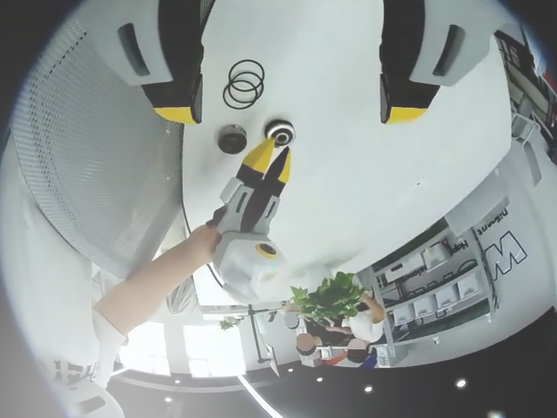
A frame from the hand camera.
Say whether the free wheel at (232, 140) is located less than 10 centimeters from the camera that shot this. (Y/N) N
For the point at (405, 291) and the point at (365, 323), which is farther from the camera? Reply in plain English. It would be the point at (405, 291).
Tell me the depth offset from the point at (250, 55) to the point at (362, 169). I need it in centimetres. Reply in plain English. It's 20.4 centimeters farther away.
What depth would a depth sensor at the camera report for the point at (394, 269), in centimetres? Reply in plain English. It's about 211.2 centimeters away.
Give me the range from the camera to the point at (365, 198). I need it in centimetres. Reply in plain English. About 46.4 centimeters from the camera.
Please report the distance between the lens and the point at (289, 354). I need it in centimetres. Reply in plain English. It's about 420.3 centimeters away.
